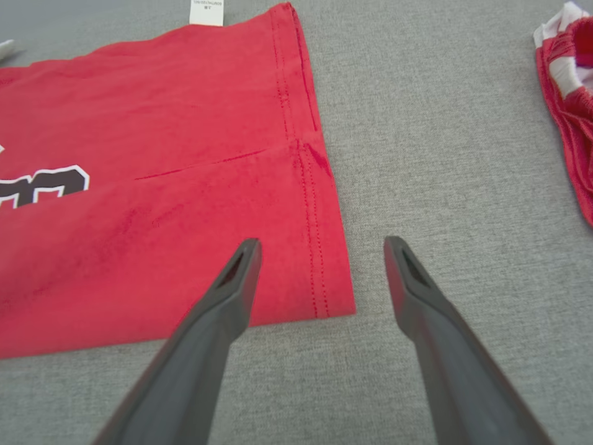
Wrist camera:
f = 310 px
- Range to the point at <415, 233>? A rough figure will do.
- 157 millimetres
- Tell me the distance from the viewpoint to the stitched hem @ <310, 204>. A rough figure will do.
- 161 millimetres
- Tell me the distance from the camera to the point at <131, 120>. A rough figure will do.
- 212 millimetres
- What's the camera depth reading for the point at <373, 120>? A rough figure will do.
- 188 millimetres
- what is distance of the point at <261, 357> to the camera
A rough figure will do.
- 145 millimetres
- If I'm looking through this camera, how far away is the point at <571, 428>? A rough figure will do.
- 121 millimetres
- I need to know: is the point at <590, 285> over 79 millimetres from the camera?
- yes
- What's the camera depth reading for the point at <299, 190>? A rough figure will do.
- 166 millimetres
